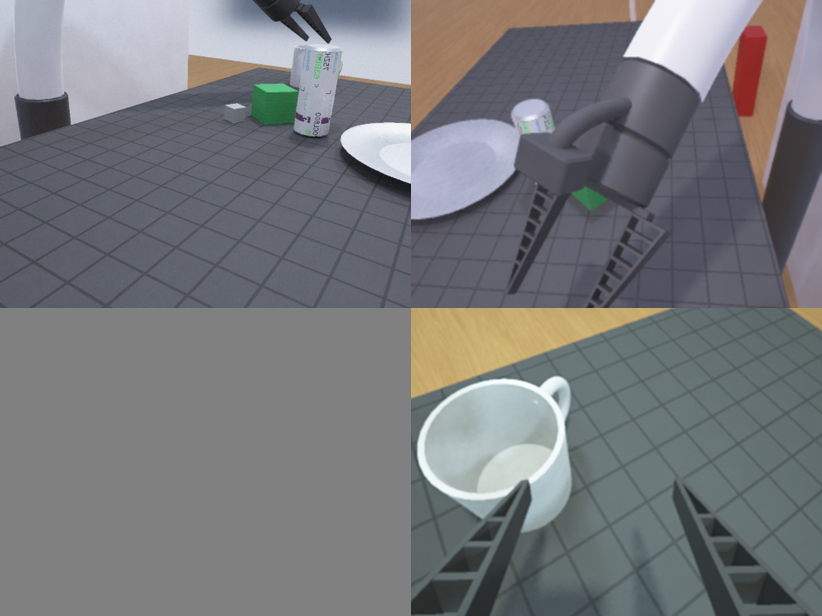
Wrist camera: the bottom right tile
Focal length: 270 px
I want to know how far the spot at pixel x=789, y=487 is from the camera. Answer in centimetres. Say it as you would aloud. Twenty-six centimetres
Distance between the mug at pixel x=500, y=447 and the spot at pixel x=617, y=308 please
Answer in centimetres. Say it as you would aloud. One hundred fifty centimetres
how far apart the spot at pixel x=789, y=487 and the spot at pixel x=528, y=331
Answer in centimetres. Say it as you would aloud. One hundred forty centimetres
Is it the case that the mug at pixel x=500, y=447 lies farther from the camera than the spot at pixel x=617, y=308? No
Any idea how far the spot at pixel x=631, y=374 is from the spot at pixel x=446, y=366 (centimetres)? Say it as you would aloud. One hundred twenty-two centimetres
